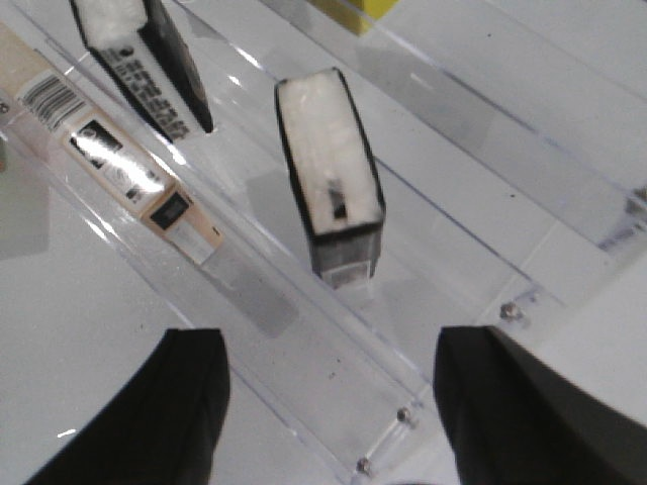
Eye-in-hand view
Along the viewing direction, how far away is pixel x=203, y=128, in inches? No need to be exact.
Approx. 9 inches
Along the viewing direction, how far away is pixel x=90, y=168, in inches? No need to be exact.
Approx. 9 inches
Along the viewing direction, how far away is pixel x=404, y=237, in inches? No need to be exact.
Approx. 12 inches
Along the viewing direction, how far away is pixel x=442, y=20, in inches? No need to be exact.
Approx. 13 inches
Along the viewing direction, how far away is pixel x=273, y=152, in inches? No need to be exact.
Approx. 12 inches
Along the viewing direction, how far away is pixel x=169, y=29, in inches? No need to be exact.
Approx. 7 inches
